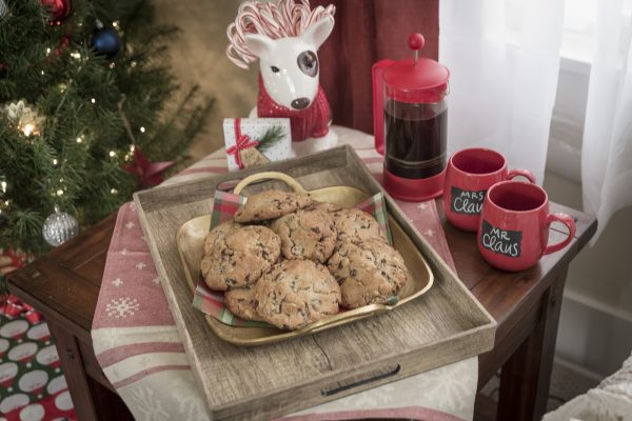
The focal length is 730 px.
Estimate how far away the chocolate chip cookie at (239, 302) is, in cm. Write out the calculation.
Opposite edges: (225, 304), (255, 304)
Actual span ≈ 3.6 cm
Span in the image = 255 − 225 = 30 px
Distance = focal length × actual span / span in the image = 730 × 3.6 / 30 = 87.6 cm
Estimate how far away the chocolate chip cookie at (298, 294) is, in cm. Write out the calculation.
Opposite edges: (254, 294), (341, 294)
Actual span ≈ 10.4 cm
Span in the image = 341 − 254 = 87 px
Distance = focal length × actual span / span in the image = 730 × 10.4 / 87 = 87.3 cm
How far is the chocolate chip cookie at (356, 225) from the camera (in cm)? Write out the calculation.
Opposite edges: (332, 211), (388, 242)
Actual span ≈ 8.7 cm
Span in the image = √((388 − 332)² + (242 − 211)²) = 64 px
Distance = focal length × actual span / span in the image = 730 × 8.7 / 64 = 99.2 cm
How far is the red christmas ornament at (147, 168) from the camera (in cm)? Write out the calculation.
Opposite edges: (126, 165), (164, 179)
Actual span ≈ 9.7 cm
Span in the image = √((164 − 126)² + (179 − 165)²) = 40 px
Distance = focal length × actual span / span in the image = 730 × 9.7 / 40 = 177.0 cm
